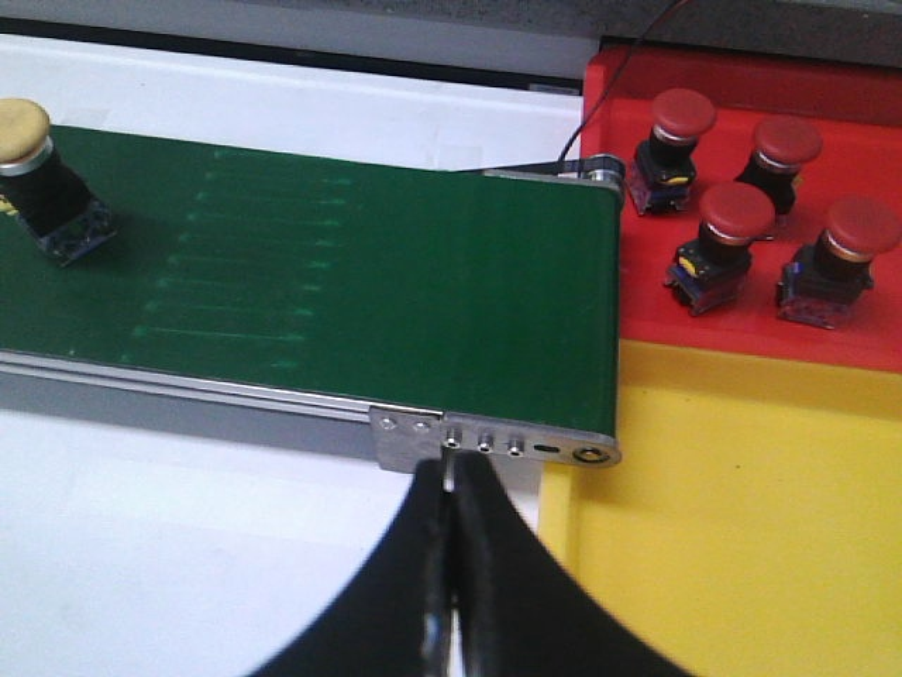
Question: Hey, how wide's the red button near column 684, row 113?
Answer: 0.03 m

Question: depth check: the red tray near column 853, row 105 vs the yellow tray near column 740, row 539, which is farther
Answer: The red tray

